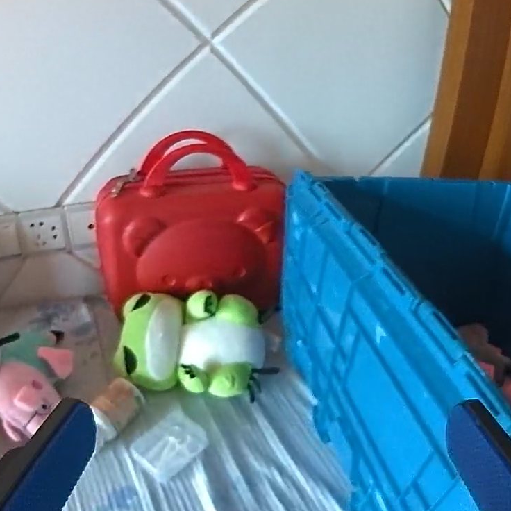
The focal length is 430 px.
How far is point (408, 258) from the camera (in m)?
0.59
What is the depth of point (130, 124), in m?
0.63
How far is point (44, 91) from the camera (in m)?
0.54
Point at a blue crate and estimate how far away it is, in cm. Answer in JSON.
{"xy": [390, 264], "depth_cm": 33.0}
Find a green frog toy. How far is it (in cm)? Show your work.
Position in the image: (205, 343)
Opposite edges: (120, 334), (265, 349)
Apparent span = √((265 − 120)² + (349 − 334)²) = 146 px
Physical span ≈ 20.0 cm
Depth = focal length × physical span / apparent span = 430 × 20.0 / 146 = 58.9 cm
